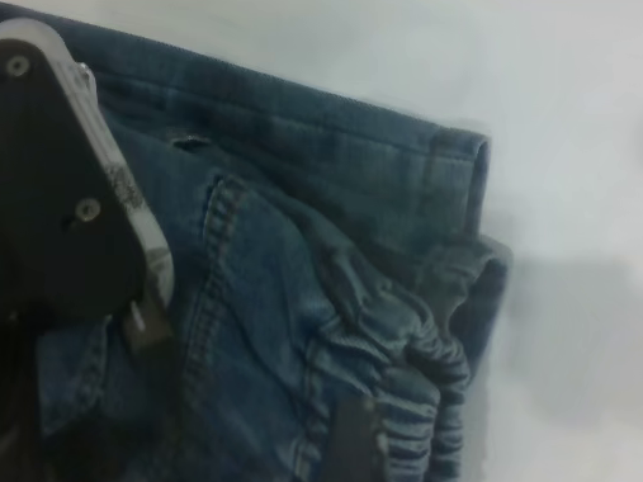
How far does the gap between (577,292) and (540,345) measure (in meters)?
0.024

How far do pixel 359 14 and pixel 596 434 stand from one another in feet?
0.597

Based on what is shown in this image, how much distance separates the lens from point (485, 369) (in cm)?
29.5

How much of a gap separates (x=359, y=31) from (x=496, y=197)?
8.6 centimetres

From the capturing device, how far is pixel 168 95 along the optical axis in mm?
297

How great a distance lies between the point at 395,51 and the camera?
1.001 feet

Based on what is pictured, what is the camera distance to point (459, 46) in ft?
0.971

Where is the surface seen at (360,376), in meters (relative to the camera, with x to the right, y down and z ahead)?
(0.012, 0.042, 0.242)

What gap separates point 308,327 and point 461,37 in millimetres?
128

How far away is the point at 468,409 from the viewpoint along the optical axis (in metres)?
0.296

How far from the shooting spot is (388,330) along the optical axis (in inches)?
9.53

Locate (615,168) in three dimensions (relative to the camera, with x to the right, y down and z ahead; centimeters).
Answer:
(10.3, -2.6, 27.9)

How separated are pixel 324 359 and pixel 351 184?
6.8cm

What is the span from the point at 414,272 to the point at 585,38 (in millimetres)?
104

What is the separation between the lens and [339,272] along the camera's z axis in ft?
0.827

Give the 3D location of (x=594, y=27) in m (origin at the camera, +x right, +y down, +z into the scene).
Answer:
(0.096, -0.075, 0.280)

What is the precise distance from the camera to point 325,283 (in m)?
0.254

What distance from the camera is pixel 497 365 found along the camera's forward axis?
294mm
